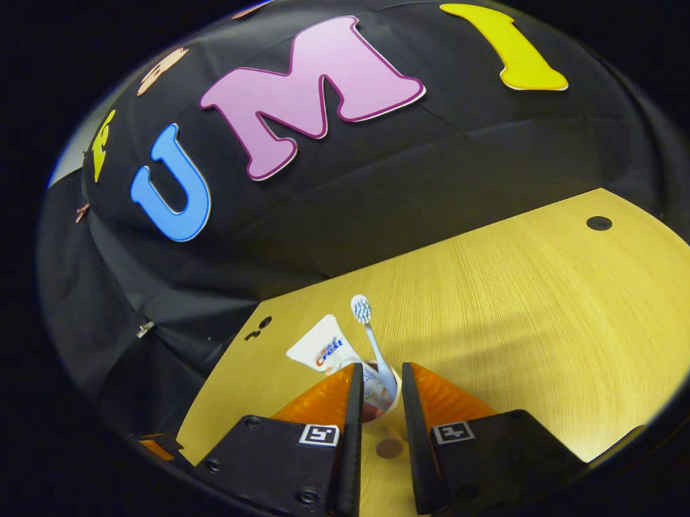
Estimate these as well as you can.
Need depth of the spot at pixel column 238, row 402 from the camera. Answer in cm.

Approximately 34.7 centimeters.

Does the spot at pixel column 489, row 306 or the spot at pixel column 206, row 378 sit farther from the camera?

The spot at pixel column 206, row 378.

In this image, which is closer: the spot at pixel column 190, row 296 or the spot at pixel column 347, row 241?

The spot at pixel column 347, row 241.

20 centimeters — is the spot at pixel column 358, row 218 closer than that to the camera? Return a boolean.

False

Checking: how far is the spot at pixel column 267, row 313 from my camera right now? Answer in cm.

Approximately 67.8 centimeters.

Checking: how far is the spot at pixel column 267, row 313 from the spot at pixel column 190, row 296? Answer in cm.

Approximately 37.9 centimeters.

